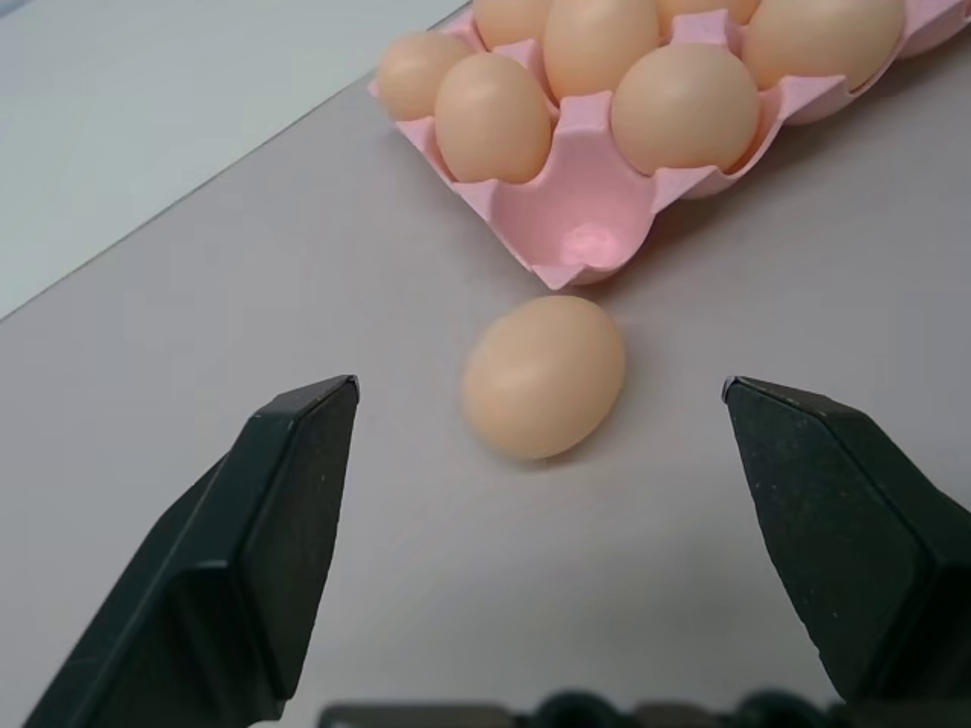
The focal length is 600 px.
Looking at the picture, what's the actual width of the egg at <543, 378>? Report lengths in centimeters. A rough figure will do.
Looks like 4 centimeters.
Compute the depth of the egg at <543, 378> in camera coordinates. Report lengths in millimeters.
Maybe 143 millimeters.
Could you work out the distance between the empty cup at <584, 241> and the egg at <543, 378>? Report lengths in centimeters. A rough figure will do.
About 7 centimeters.
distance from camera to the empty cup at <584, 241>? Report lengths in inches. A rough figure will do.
The camera is 8 inches from the empty cup at <584, 241>.
